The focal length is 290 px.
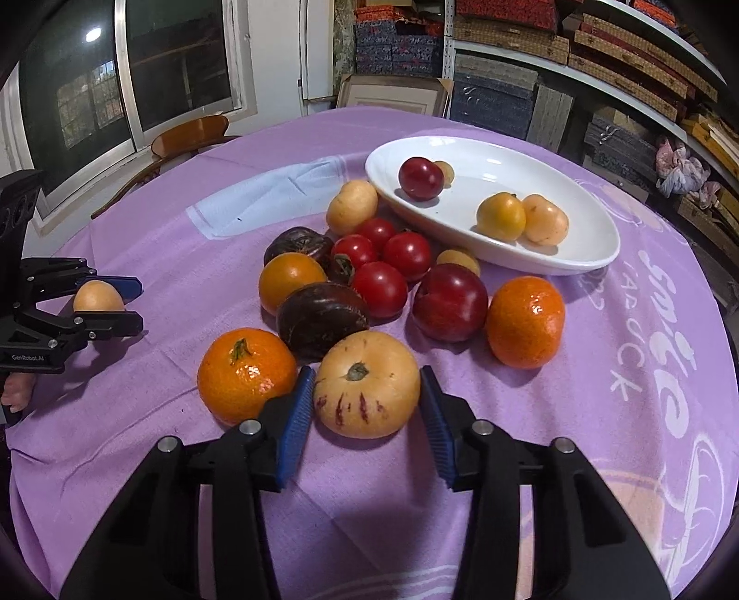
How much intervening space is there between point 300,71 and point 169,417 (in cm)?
166.2

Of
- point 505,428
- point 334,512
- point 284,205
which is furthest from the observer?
point 284,205

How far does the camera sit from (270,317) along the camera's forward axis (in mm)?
163

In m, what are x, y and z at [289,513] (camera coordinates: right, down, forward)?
(-0.032, 0.088, 0.093)

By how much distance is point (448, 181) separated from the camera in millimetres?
254

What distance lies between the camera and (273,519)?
3.54 inches

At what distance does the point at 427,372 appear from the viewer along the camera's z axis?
112mm

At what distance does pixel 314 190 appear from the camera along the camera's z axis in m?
0.27

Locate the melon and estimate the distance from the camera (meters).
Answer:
[367,383], 0.103 meters

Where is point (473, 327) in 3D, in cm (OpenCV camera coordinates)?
(5.3, 1.1, 13.3)

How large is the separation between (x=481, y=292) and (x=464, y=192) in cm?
17.2

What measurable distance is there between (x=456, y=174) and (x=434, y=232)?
0.17m

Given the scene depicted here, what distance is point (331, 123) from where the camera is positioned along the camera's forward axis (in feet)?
1.64

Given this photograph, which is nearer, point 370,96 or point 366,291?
point 366,291

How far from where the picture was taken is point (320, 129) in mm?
471

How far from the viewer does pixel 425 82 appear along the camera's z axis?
103.4 centimetres

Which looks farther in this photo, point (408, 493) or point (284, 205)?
point (284, 205)

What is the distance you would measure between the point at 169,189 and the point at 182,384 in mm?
345
